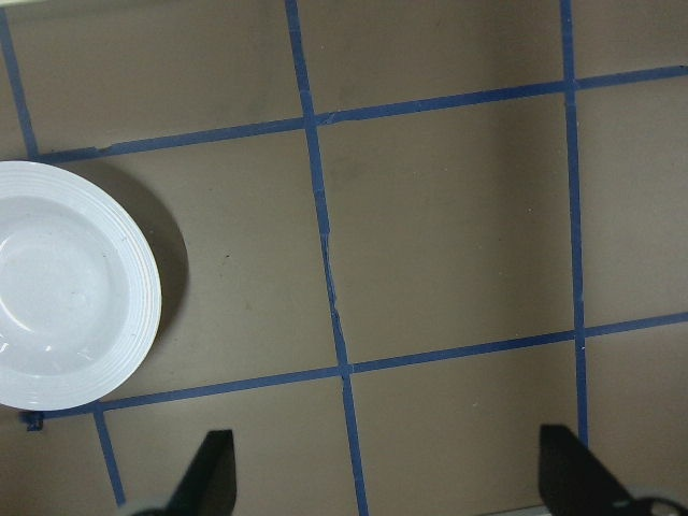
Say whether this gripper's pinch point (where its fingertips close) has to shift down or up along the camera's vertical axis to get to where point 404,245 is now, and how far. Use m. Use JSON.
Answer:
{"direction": "up", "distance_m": 0.069}

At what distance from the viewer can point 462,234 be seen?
1.562 feet

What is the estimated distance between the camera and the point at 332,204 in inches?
18.21

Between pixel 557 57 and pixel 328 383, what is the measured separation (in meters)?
0.375

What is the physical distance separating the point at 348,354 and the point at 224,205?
0.614 feet

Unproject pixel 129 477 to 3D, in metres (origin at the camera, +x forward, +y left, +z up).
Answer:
(0.505, 0.225, -0.228)

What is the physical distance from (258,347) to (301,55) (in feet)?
0.900

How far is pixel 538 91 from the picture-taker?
1.490ft

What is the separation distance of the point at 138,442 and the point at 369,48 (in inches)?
17.31

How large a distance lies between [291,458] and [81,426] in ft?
0.695

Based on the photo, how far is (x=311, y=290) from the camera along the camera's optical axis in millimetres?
477

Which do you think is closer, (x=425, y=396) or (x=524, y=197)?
(x=524, y=197)

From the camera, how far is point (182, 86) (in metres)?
0.434

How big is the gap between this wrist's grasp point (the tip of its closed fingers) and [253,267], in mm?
330

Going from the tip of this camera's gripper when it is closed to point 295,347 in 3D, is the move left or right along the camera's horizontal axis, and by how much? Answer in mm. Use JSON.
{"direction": "left", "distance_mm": 65}

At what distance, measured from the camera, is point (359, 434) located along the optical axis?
0.511 metres

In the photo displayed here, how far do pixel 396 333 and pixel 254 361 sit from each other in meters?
0.142

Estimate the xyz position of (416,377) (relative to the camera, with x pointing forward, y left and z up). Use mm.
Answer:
(502, -67, -125)

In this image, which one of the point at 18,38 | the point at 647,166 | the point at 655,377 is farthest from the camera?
the point at 655,377

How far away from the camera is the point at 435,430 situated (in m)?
0.515

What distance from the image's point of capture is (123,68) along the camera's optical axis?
0.428 metres

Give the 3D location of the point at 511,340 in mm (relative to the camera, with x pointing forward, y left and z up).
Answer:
(501, -162, -86)

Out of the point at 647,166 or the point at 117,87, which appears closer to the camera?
the point at 117,87

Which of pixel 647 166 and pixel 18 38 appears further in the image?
pixel 647 166

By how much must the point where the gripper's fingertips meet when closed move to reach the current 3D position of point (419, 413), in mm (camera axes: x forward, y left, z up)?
(351, -60, -103)

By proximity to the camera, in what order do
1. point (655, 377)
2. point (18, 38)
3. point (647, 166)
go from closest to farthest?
1. point (18, 38)
2. point (647, 166)
3. point (655, 377)

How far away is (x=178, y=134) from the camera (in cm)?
44.2
